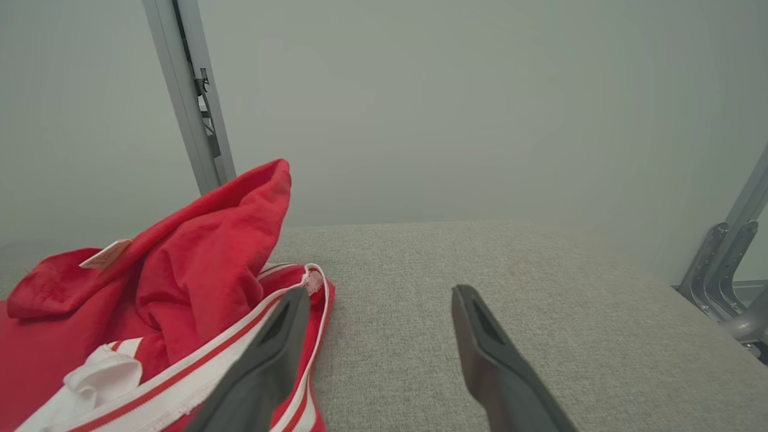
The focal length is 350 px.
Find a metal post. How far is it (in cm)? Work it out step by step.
Position in the image: (185, 79)
Edges: (167, 86), (215, 75)
Size in pixels = √((215 − 167)² + (86 − 75)²) = 49 px
Physical size ≈ 7.6 cm
Depth = focal length × physical size / size in pixels = 350 × 7.6 / 49 = 54.3 cm
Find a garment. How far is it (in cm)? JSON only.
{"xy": [188, 287], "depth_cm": 20.0}
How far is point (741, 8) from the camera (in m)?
0.493
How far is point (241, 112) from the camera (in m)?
0.574
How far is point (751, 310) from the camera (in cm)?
61.3
